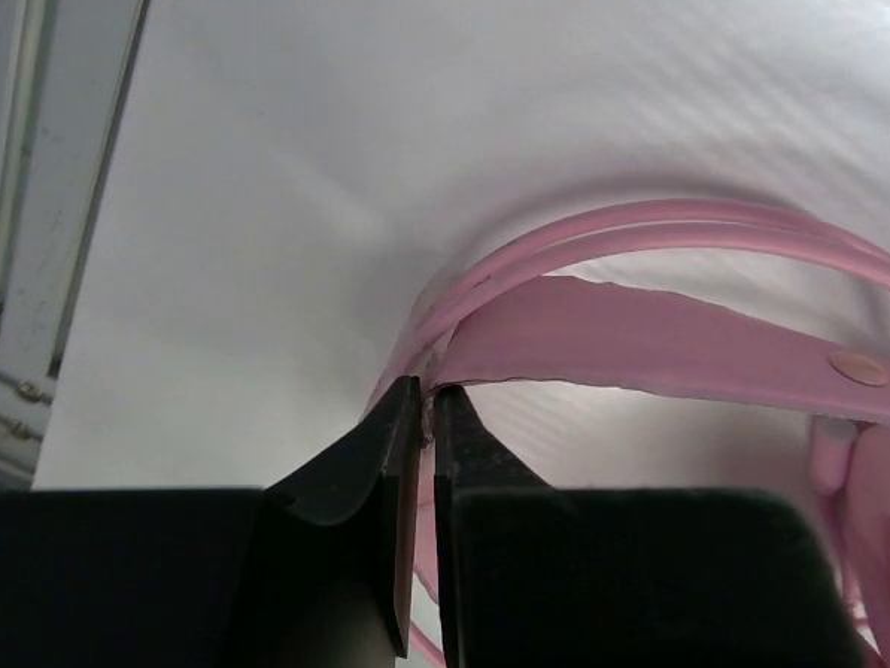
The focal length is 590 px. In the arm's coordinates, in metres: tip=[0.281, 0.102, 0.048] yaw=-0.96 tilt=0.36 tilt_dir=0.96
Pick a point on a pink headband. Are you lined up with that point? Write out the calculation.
Pink headband: at (518, 324)
Spot straight below the gripper: (442, 335)
Gap right in the picture ~ 0.022 m
Gap up in the picture ~ 0.012 m
Picture right, in the arm's axes = (cos(yaw), sin(yaw)) = (cos(-0.96), sin(-0.96)) = (0.574, -0.819)
Picture up, in the arm's axes = (-sin(yaw), cos(yaw)) = (0.819, 0.574)
Move = gap right * picture right + gap up * picture up = 0.022 * (0.574, -0.819) + 0.012 * (0.819, 0.574) = (0.022, -0.011) m
New position = tip + move = (0.281, 0.102) + (0.022, -0.011) = (0.303, 0.091) m
Length of the move = sqrt(0.022**2 + (-0.011)**2) = 0.025 m
Lined up (within 0.02 m)? 0.025 >= 0.02, so no
